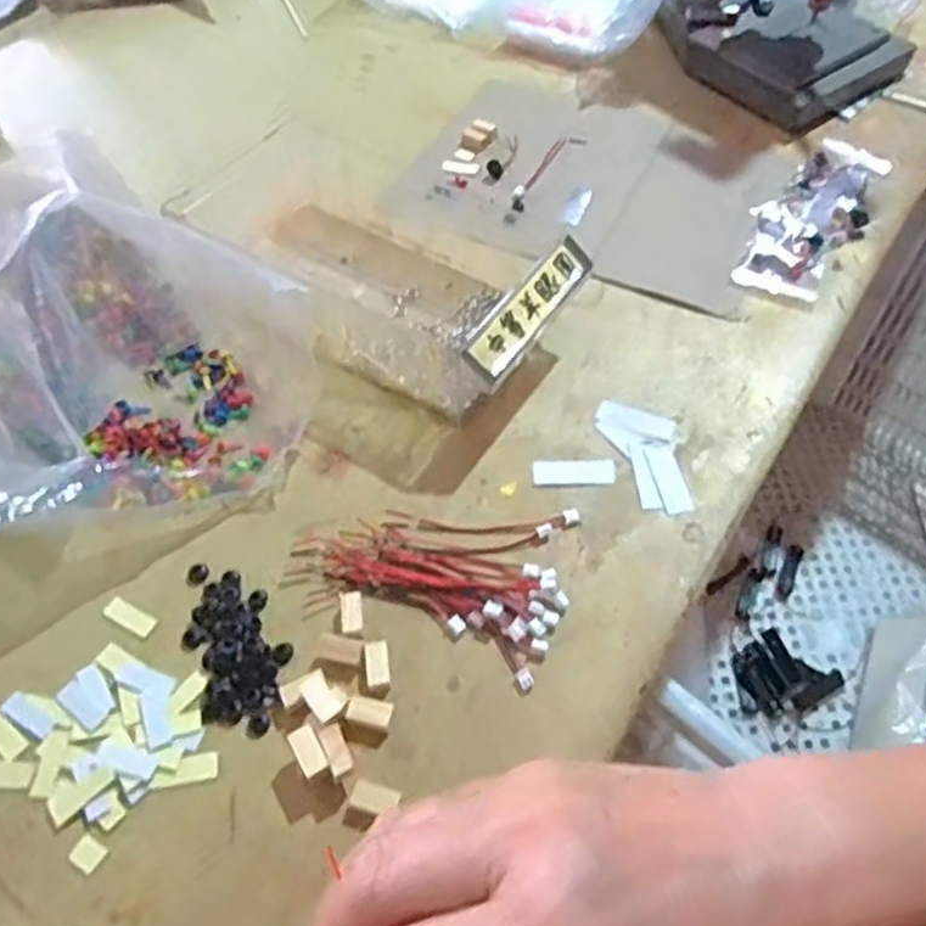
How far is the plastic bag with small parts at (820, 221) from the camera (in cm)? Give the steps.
Edge pixels: (861, 148), (757, 291)
True size ≈ 13.4 cm
Size in the image = √((861 - 757)² + (291 - 148)²) = 177 px
Focal length ≈ 790 px
Distance = focal length · true size / size in the image = 790 · 13.4 / 177 = 59.8 cm
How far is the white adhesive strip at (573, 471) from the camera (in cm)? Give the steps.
Edge pixels: (531, 474), (616, 472)
True size ≈ 4.9 cm
Size in the image = √((616 - 531)² + (474 - 472)²) = 85 px
Distance = focal length · true size / size in the image = 790 · 4.9 / 85 = 45.5 cm
